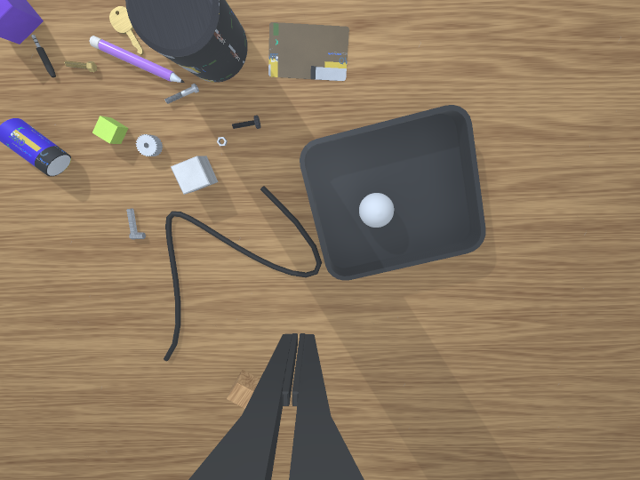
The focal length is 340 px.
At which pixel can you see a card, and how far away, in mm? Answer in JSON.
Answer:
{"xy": [308, 51], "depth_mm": 368}

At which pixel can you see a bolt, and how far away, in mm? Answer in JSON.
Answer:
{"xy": [248, 124], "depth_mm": 379}

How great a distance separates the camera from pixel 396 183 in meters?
0.400

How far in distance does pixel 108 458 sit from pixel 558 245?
70.0 cm

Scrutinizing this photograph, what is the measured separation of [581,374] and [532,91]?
38.2cm

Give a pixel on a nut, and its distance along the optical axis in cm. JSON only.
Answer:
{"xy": [219, 141], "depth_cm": 39.0}

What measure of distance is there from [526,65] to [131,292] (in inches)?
21.44

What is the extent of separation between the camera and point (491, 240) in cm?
41.8

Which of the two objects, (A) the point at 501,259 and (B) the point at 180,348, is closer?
(A) the point at 501,259

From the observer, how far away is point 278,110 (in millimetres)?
384

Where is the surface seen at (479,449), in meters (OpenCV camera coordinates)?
(0.234, 0.308, 0.496)

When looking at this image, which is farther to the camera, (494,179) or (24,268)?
(24,268)

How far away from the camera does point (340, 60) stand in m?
0.370

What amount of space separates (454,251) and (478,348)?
0.524ft

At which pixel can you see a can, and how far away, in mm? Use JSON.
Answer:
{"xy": [192, 35], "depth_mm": 268}

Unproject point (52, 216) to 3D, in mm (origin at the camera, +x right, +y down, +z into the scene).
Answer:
(-331, -29, 418)

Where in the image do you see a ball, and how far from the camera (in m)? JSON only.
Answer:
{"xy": [376, 210], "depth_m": 0.368}

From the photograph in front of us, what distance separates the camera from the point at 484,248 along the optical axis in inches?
16.58

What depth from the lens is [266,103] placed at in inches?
15.07

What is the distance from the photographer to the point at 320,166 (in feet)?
1.300

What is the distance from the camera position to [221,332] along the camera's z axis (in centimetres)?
45.4

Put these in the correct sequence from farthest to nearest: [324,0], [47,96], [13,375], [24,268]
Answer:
[13,375] → [24,268] → [47,96] → [324,0]

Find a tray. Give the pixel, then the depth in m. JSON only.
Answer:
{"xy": [414, 182], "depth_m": 0.399}
